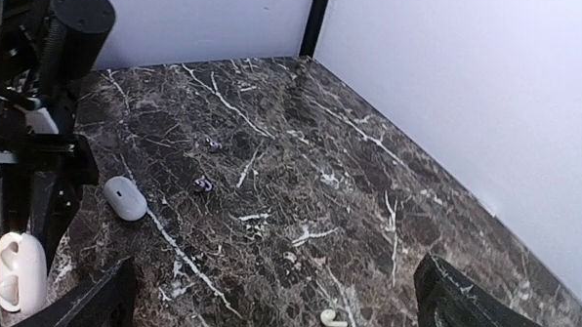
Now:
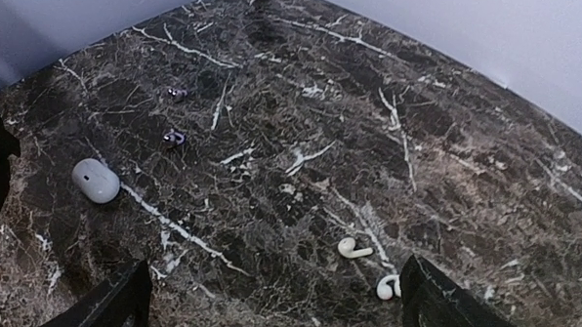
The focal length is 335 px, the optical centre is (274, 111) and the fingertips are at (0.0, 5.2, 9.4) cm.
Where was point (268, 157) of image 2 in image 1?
[279, 225]
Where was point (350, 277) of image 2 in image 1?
out of view
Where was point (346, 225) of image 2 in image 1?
[330, 299]
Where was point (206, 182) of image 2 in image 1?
[223, 231]
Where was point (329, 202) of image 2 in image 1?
[321, 277]
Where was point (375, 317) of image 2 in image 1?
out of view
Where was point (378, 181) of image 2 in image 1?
[365, 270]
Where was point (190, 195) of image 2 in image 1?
[207, 238]
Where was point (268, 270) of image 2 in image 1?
[258, 318]
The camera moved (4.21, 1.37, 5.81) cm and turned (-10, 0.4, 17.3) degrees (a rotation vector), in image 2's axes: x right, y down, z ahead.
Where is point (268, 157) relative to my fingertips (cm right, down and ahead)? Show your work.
In image 1: (279, 225)
Lens distortion: too large to triangulate
Estimated depth: about 36.2 cm
Right of the camera = (x - centre x) * depth / focal length = (268 - 274) * 36.2 / 335 = -0.6 cm
Down from the camera = (y - centre y) * depth / focal length = (157 - 111) * 36.2 / 335 = 5.0 cm
Offset = (right, down, depth) - fingertips = (-0.6, 5.0, 36.2) - (0.0, 5.2, 9.4) = (-0.6, -0.2, 26.8) cm
Between the fingers? no
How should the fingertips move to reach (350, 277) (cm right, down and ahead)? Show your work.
In image 1: out of view, so can't triangulate
Estimated depth: about 25.7 cm
Right of the camera: about 6.4 cm
Down from the camera: about 14.2 cm
Offset = (right, down, depth) - fingertips = (6.4, 14.2, 25.7) - (0.0, 5.2, 9.4) = (6.4, 9.0, 16.3) cm
Between the fingers? no
